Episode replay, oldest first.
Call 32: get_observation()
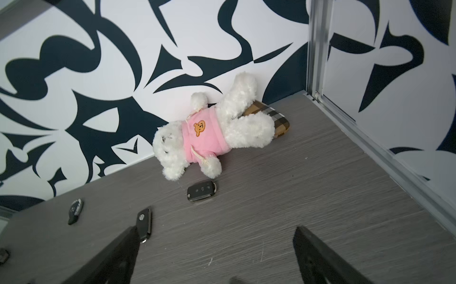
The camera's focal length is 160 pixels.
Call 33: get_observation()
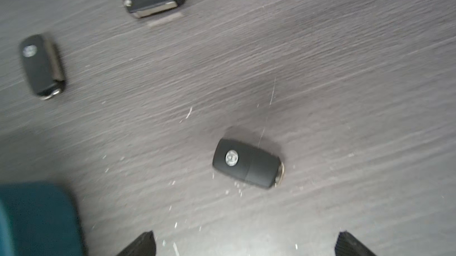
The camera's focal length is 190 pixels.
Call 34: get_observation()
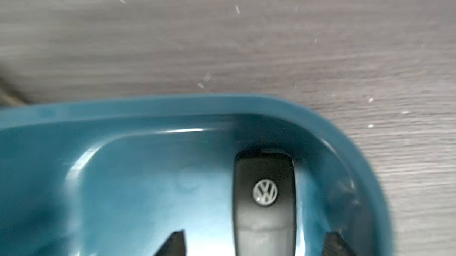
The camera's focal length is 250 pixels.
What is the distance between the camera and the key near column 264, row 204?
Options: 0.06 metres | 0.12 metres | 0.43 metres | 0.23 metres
0.12 metres
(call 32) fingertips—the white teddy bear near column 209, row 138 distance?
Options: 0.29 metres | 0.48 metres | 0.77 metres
0.29 metres
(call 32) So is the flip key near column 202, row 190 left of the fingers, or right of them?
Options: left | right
left
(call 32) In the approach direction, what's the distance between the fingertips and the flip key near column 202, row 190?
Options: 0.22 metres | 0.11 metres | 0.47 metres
0.22 metres
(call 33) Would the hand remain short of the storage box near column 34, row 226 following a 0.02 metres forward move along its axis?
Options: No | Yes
Yes
